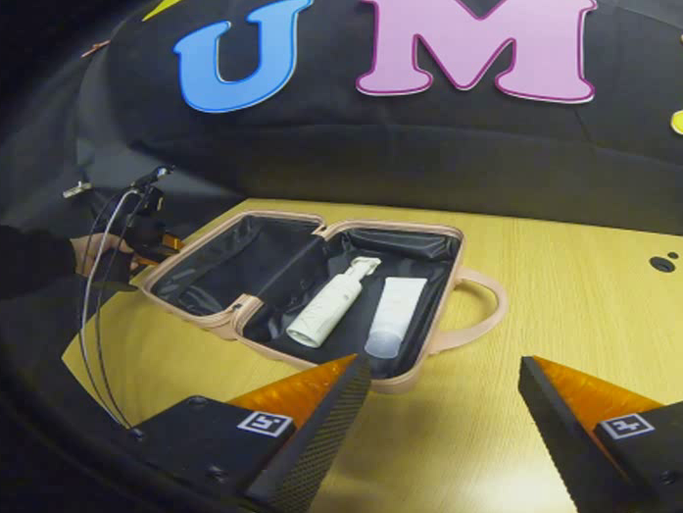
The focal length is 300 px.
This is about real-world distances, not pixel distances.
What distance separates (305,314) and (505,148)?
16.72 inches

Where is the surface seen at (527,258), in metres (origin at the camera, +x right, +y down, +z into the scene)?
(0.298, 0.002, 0.413)

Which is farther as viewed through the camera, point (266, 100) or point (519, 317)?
point (266, 100)

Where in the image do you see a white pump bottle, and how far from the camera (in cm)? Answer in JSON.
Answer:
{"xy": [326, 316], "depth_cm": 36.8}

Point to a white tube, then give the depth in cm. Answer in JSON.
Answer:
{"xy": [396, 326], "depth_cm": 35.5}

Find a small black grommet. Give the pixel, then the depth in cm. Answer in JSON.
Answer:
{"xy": [662, 263], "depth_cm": 30.1}

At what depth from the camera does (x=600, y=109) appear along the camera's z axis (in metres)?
0.26

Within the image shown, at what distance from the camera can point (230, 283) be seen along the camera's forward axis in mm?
452

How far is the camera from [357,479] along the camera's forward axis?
0.20 meters

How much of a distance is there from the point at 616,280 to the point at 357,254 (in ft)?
1.46

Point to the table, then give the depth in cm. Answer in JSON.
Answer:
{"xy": [597, 331], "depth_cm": 26.4}

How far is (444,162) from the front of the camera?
0.48m

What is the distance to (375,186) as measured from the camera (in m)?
0.60

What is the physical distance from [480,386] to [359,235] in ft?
1.05

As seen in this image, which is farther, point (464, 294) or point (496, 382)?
point (464, 294)

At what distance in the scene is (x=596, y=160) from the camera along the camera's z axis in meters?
0.33

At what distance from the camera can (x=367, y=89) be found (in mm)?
426

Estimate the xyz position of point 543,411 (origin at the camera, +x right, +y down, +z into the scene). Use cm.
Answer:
(7.4, 7.3, 8.2)

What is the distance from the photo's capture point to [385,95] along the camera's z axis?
0.42 meters

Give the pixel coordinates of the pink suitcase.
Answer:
(446, 300)

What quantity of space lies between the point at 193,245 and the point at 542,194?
680mm
